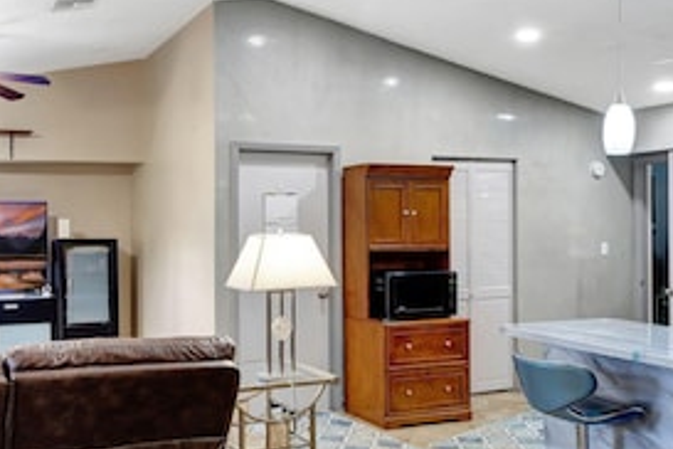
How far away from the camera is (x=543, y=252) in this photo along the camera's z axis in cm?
702

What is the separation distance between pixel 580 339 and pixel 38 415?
8.11 ft

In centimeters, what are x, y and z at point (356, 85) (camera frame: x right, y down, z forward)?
(12, -112, 614)

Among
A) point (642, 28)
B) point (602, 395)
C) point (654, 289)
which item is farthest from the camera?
point (654, 289)

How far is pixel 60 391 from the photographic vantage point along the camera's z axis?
3.00 metres

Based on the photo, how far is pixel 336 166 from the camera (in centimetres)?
600

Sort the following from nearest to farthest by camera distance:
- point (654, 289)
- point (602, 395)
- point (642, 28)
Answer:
point (602, 395) < point (642, 28) < point (654, 289)

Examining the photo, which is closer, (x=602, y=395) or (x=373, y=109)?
(x=602, y=395)

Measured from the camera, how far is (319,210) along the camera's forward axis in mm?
6001

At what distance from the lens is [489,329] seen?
22.0ft

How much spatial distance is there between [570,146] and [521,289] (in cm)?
138

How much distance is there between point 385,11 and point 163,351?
3422mm

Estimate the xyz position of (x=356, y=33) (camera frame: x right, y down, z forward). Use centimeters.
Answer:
(12, -154, 617)

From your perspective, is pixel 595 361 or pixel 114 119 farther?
pixel 114 119

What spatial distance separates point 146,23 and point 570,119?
3878 mm

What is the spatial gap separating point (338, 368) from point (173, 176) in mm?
2138

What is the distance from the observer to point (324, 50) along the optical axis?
6.00 meters

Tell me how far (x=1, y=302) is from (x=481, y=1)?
476 centimetres

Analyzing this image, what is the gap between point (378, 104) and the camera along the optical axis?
6.24 metres

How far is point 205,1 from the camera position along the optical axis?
547 centimetres

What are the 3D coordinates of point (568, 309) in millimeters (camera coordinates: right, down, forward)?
(2013, 768, 7151)

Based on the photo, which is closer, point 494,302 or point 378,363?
point 378,363

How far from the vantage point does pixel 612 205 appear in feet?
24.4
